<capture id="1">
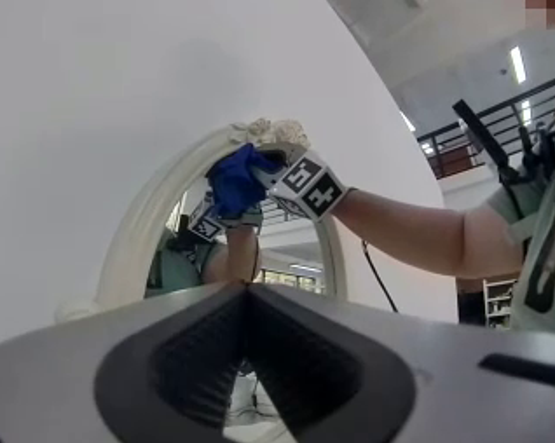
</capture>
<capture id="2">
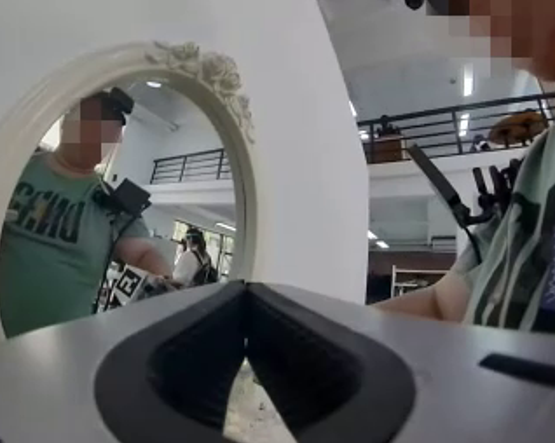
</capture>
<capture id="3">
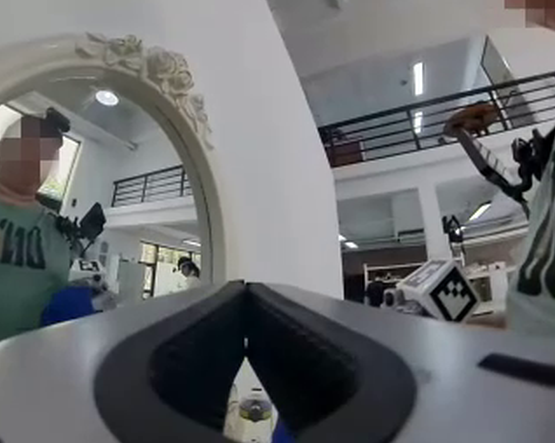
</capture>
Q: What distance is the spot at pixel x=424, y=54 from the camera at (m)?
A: 4.501 metres.
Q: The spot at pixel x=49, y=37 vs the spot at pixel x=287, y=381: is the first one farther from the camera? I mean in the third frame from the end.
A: Yes.
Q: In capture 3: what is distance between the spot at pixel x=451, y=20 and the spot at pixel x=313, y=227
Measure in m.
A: It comes to 5.834 metres.
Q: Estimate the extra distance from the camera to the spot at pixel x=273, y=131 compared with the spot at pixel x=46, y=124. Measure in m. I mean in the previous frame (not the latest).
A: 0.469 metres behind.
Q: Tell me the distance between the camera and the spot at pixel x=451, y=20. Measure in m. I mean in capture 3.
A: It's roughly 3.880 metres from the lens.
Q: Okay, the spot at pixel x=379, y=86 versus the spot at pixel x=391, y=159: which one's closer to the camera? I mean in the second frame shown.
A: Pretty sure it's the spot at pixel x=391, y=159.
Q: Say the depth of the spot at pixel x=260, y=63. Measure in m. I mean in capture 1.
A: About 0.597 metres.
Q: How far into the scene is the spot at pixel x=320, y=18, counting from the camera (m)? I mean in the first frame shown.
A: About 1.006 metres.
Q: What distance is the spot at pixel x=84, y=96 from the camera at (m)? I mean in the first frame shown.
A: Estimated at 0.292 metres.
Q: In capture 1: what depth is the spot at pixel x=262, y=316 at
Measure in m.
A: Around 0.107 metres.
